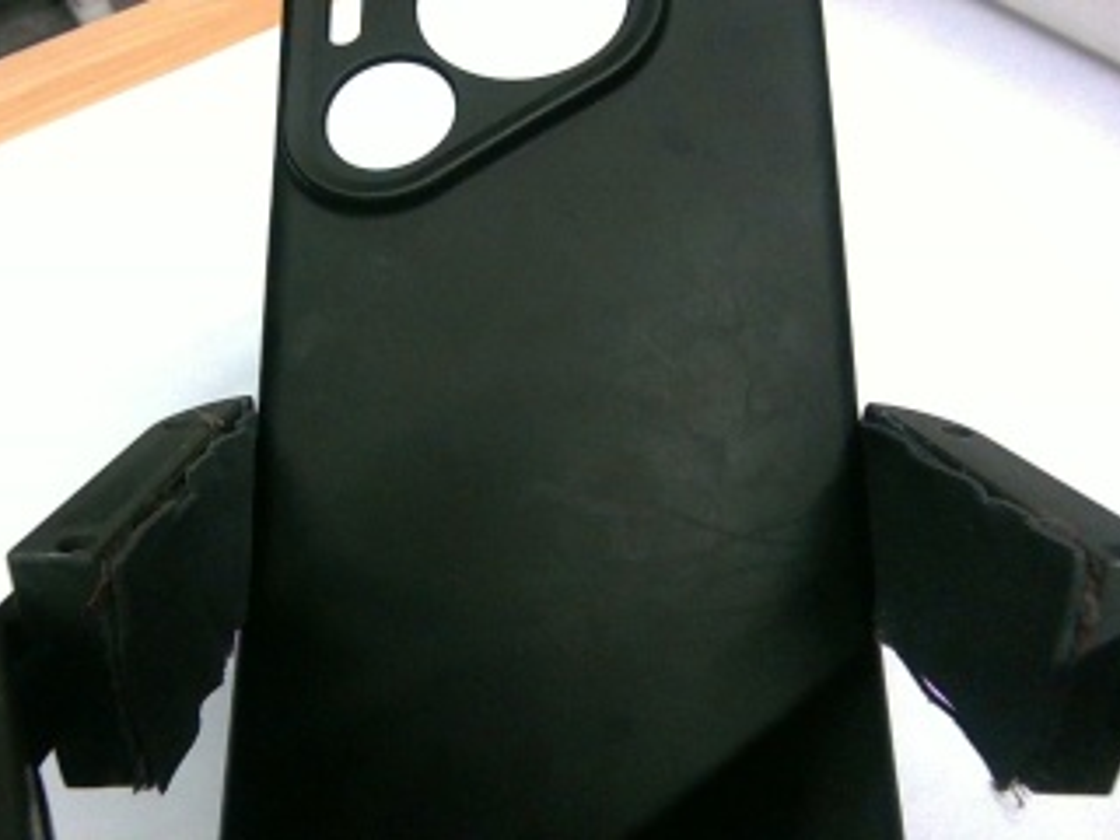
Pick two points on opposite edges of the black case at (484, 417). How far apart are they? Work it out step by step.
Actual size ~ 6.7 cm
Opposite edges: (262, 416), (854, 420)
Apparent size = sqrt((854 - 262)**2 + (420 - 416)**2) = 592 px
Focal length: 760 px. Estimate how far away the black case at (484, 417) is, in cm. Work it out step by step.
Depth = focal length * actual size / apparent size = 760 * 6.7 / 592 = 8.6 cm
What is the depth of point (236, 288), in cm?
25.1
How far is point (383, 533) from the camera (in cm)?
8.4
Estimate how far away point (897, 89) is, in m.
0.286
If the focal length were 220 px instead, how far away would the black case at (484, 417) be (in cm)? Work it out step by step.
Depth = focal length * actual size / apparent size = 220 * 6.7 / 592 = 2.5 cm
